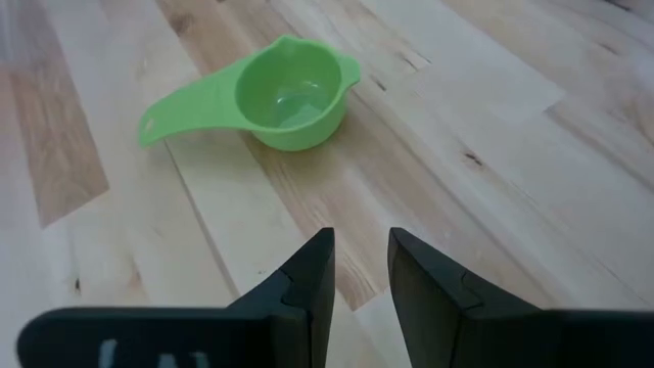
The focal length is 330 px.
Operator: What's the forward offset of the green cup at 274,95 from the fingertips along the tool axis in cm?
Robot: 12.0 centimeters
Operator: You're looking through the wrist camera. How would you move to aim straight at the green cup at 274,95 in cm?
Robot: 4.8 centimeters left and 3.7 centimeters up
